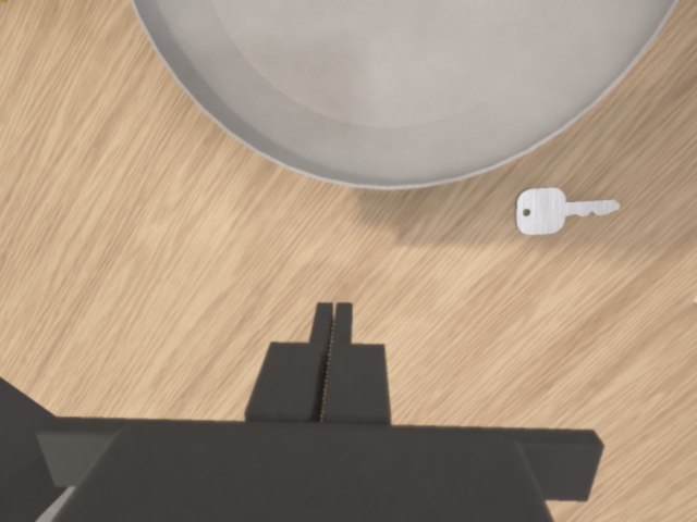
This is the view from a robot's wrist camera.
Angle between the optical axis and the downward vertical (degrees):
15
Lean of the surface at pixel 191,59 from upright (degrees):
53
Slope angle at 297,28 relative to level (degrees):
0
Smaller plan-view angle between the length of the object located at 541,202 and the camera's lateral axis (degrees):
4
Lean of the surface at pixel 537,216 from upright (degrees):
90
